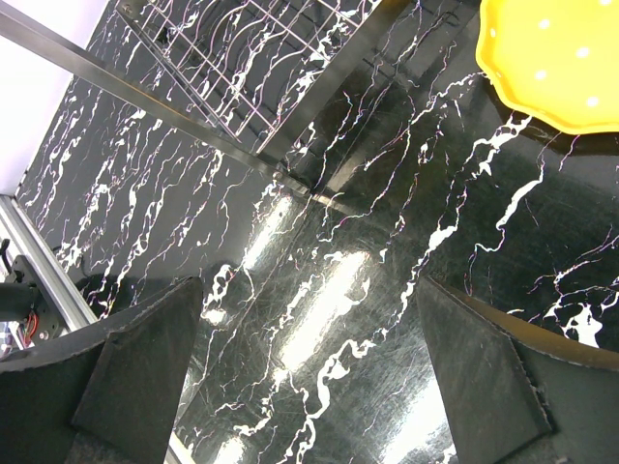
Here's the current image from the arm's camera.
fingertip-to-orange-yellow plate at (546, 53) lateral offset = right: 19.2 cm
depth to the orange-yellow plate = 30.3 cm
